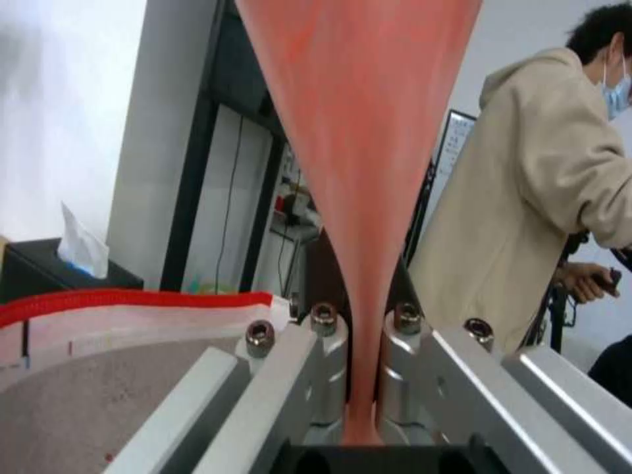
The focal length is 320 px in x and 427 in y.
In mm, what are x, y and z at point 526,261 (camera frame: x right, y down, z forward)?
(542, 45, 820)

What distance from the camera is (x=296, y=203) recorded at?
2008 millimetres

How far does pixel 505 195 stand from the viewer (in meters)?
0.814

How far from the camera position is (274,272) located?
5.695 ft

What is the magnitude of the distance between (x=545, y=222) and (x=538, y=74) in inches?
10.92

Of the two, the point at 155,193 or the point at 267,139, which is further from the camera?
the point at 267,139

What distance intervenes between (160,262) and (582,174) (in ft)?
3.487

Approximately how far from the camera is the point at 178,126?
2.687 feet

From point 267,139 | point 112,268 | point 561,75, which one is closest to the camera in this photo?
point 112,268

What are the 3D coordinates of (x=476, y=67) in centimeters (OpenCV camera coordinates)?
(117.1, -94.4, 231.7)

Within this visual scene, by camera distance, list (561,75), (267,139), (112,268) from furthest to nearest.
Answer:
(267,139) > (561,75) > (112,268)

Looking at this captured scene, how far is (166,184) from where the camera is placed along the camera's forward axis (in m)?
0.841

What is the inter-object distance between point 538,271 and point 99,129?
1094 millimetres

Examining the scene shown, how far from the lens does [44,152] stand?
29.25 inches

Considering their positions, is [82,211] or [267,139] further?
[267,139]

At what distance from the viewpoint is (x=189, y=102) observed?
830mm

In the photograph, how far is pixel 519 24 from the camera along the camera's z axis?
2233mm

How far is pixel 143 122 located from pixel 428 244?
0.805 m

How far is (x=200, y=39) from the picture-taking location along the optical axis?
2.636ft

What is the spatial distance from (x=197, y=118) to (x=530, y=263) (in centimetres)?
88.9

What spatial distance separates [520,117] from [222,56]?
0.710 meters

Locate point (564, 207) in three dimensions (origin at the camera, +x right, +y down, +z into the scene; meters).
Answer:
(0.570, -0.055, 0.726)

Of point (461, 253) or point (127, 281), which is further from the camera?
point (461, 253)
